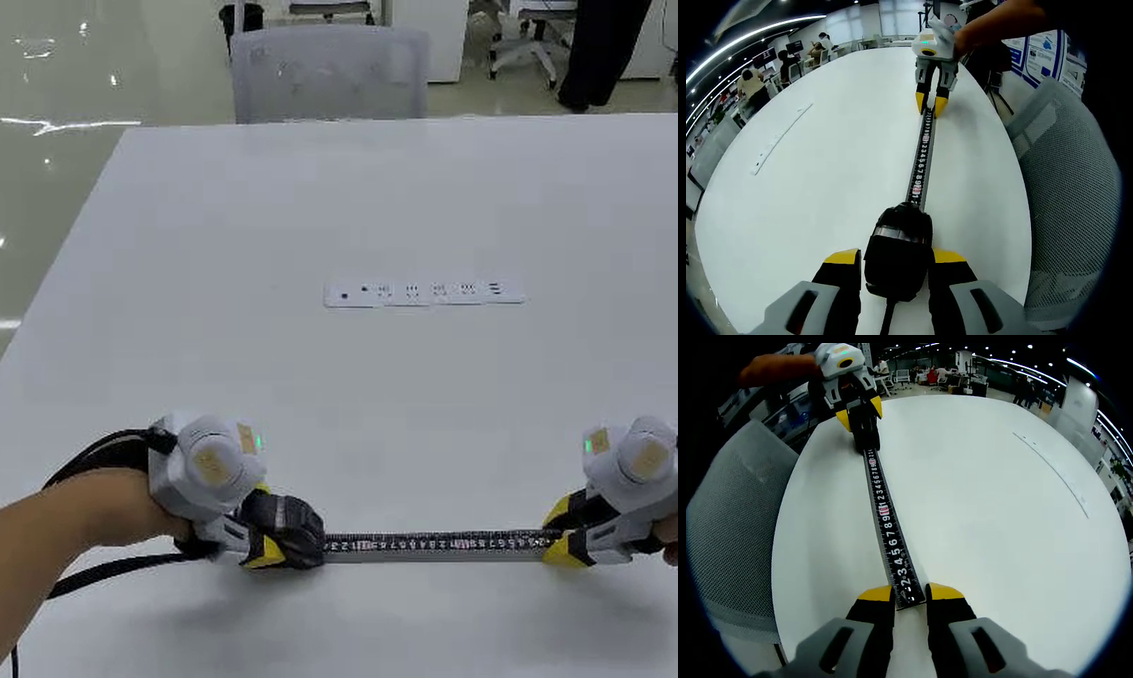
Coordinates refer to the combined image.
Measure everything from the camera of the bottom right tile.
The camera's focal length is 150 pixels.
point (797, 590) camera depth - 4.8 inches
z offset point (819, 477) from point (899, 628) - 4.7 inches
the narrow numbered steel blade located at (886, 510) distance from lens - 6.5 inches
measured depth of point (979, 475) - 7.9 inches
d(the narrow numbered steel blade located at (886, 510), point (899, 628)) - 5.0 inches
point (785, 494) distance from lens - 8.4 inches
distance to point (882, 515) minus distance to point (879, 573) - 1.0 inches
